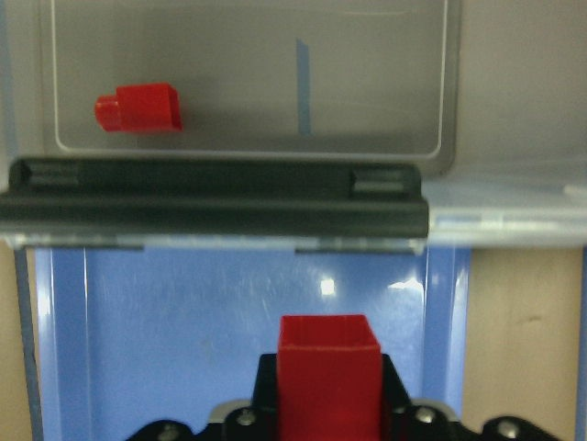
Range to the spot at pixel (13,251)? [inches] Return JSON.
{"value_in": 13.7}

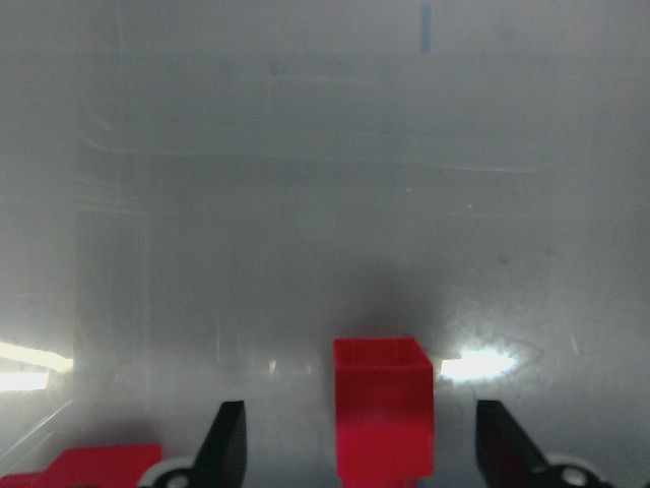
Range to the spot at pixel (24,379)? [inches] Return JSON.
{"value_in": 7.0}

